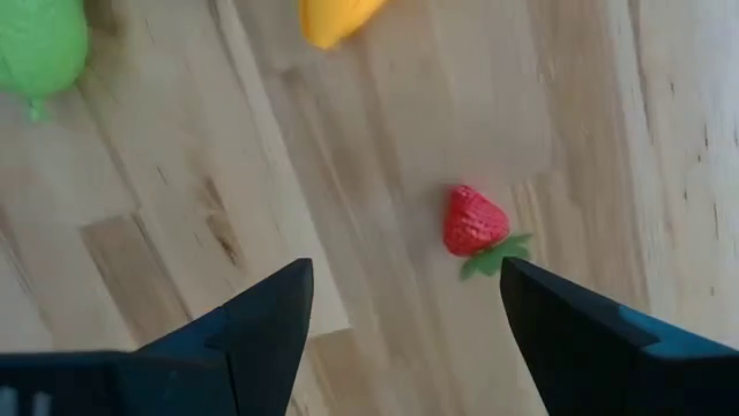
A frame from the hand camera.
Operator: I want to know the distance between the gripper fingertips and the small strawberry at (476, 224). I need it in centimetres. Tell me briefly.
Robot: The separation between the fingertips and the small strawberry at (476, 224) measures 8.7 centimetres.
